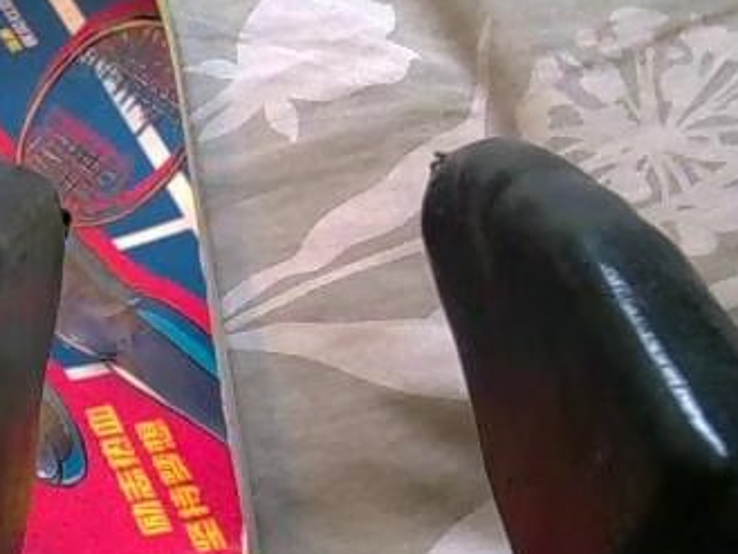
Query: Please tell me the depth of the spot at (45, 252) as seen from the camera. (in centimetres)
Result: about 8.7 centimetres
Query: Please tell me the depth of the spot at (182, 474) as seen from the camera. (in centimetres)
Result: about 16.0 centimetres
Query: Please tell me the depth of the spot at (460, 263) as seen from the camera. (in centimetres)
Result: about 9.8 centimetres
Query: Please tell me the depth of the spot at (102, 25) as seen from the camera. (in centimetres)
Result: about 19.5 centimetres
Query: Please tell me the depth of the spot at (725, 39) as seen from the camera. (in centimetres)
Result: about 20.4 centimetres
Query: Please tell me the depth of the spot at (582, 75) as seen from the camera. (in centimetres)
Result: about 20.3 centimetres
